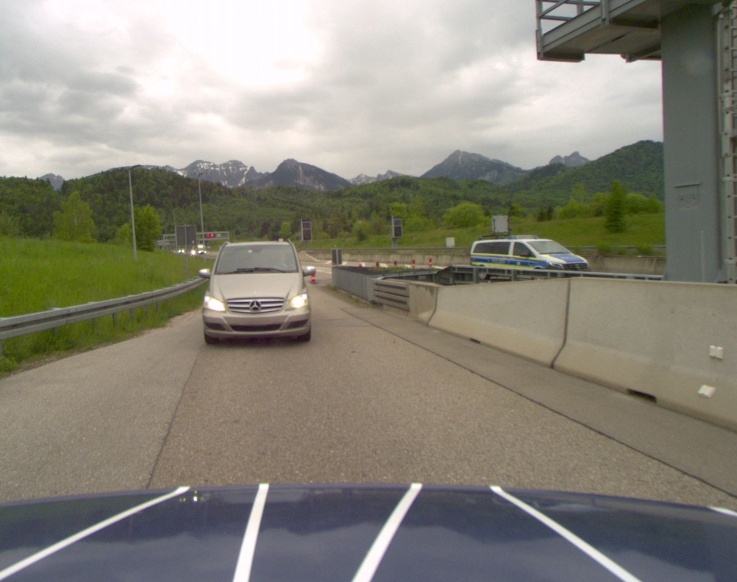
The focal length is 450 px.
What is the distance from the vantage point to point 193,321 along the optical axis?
11.7m

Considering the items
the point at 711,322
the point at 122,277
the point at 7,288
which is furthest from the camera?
the point at 122,277

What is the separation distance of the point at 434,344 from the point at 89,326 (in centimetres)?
644

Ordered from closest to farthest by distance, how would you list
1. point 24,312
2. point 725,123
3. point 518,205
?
point 725,123 → point 24,312 → point 518,205

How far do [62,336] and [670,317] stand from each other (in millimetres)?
8631

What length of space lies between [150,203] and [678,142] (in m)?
53.1

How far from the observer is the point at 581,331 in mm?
6147

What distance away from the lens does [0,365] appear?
5792 millimetres

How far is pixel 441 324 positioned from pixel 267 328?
369 centimetres

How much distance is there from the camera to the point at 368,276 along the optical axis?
15.8 m

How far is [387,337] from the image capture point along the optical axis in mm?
9270

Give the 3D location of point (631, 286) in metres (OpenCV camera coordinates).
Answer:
(4.63, -0.14, 9.78)

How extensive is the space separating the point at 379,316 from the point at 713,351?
802 cm

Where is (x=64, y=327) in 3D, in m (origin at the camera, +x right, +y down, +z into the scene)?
(-5.29, 0.66, 6.93)

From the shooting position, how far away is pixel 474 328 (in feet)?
27.4

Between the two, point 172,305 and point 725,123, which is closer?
point 725,123

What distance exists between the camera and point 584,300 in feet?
20.1

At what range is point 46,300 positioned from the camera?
10.0m

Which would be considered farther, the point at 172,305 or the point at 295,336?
the point at 172,305

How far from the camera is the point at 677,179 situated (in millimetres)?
7780

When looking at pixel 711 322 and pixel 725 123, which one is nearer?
pixel 711 322

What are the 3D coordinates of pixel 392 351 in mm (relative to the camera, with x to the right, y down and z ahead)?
(286, 994, 7967)

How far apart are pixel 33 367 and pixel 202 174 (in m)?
45.7
